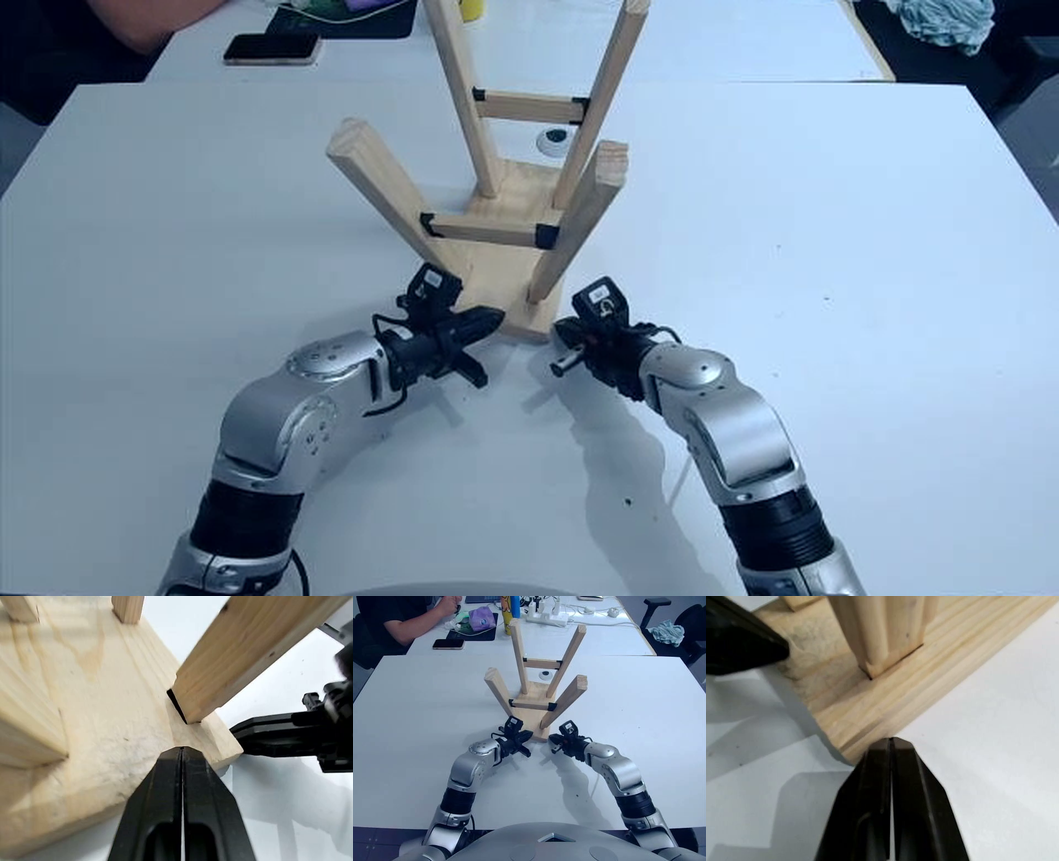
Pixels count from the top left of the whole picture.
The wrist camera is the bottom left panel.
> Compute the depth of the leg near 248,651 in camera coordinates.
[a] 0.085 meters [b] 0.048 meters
a
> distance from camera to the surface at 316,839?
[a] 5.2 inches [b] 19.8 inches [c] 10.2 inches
a
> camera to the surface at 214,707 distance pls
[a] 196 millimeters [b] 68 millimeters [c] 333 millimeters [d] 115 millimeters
d
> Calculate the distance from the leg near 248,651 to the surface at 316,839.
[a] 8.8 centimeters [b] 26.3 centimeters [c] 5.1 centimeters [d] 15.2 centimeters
d
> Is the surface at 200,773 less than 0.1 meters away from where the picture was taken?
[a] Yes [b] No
a
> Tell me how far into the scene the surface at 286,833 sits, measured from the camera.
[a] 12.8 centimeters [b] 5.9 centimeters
a
